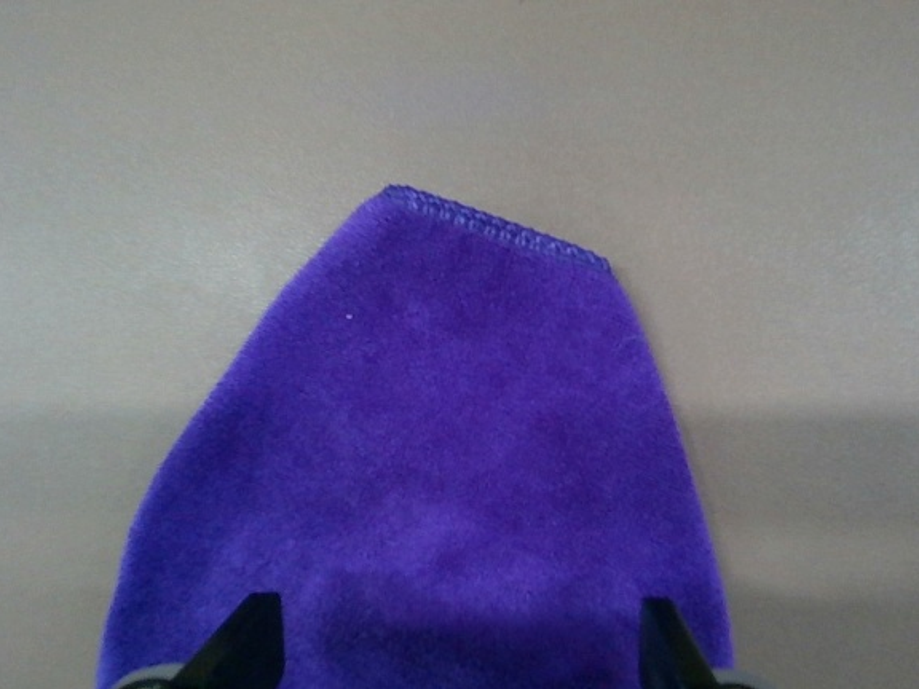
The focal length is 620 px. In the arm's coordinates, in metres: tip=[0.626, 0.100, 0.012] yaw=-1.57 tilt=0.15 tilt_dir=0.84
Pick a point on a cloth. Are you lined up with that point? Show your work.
Cloth: pixel (425, 479)
Where the gripper would land: (470, 602)
Error right in the picture: about -0.013 m
Error up in the picture: about 0.033 m
Picture right, in the arm's axes = (cos(yaw), sin(yaw)) = (cos(-1.57), sin(-1.57)) = (0.001, -1.000)
Picture up, in the arm's axes = (-sin(yaw), cos(yaw)) = (1.000, 0.001)
Move = error right * picture right + error up * picture up = -0.013 * (0.001, -1.000) + 0.033 * (1.000, 0.001) = (0.033, 0.013) m
Target = tip + move = (0.626, 0.100) + (0.033, 0.013) = (0.659, 0.113) m
Length of the move = sqrt(0.033^2 + 0.013^2) = 0.035 m
Lined up (within 0.02 m)? 0.035 >= 0.02, so no
